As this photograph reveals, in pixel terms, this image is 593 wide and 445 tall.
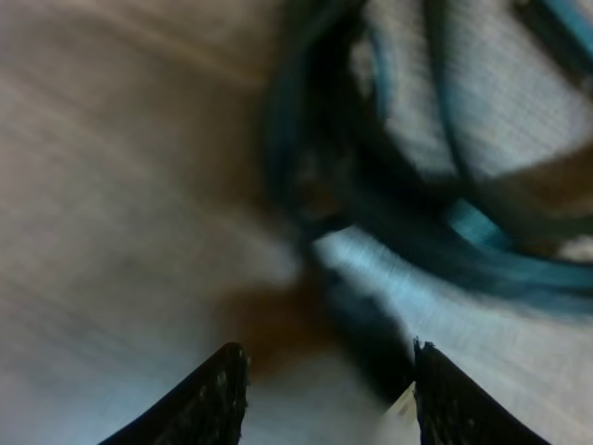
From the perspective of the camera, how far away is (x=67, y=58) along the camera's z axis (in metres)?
0.10

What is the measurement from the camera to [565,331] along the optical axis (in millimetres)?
108

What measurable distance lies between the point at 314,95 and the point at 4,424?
0.11m

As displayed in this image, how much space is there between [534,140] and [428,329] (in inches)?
2.34

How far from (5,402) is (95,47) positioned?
87 millimetres

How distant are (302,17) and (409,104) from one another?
0.03m

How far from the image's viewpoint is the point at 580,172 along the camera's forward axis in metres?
0.10

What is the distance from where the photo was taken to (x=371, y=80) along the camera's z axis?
0.10 meters

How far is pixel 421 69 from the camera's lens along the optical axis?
98mm

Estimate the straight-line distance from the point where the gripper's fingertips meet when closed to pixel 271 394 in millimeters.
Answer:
21

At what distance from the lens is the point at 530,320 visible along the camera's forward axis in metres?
0.11

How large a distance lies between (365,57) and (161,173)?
2.25 inches

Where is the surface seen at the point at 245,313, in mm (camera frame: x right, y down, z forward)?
(-13, 23, 104)

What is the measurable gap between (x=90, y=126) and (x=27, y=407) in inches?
2.73

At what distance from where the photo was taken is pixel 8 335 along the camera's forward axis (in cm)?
10.2

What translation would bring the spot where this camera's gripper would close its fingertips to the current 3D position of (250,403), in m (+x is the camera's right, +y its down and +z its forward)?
(-0.020, 0.013, 0.010)

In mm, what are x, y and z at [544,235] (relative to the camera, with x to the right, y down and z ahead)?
(62, 3, 95)

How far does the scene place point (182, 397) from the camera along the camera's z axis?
2.69 inches

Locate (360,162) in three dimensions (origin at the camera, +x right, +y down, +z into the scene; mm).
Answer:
(15, -14, 95)

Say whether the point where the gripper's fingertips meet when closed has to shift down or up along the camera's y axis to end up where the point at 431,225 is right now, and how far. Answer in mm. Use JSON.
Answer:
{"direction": "up", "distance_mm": 33}

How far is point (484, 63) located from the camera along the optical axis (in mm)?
102

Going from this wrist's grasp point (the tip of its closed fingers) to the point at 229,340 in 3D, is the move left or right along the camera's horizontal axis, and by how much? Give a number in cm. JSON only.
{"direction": "left", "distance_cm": 2.5}
